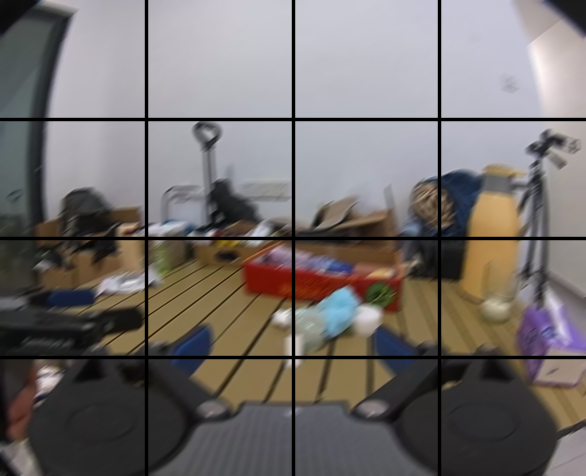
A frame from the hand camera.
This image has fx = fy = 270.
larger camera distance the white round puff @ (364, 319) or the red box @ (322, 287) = red box
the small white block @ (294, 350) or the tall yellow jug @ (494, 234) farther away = tall yellow jug
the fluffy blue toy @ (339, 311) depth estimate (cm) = 41.2
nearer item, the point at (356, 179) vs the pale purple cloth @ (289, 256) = pale purple cloth @ (289, 256)
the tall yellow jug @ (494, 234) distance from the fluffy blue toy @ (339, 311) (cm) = 38.8
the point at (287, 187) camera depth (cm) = 126.3
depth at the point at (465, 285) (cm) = 55.3
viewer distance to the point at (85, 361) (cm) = 6.6
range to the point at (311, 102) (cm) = 111.5
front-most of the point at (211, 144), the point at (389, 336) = point at (389, 336)
